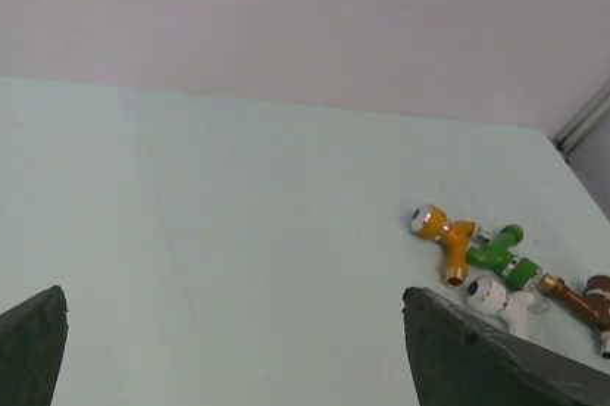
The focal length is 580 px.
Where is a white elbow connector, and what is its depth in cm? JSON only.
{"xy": [488, 297], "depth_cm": 66.2}
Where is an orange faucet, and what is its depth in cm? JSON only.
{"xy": [429, 221], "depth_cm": 67.4}
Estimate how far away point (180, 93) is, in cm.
73.0
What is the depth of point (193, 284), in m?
0.56
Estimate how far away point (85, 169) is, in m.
0.61
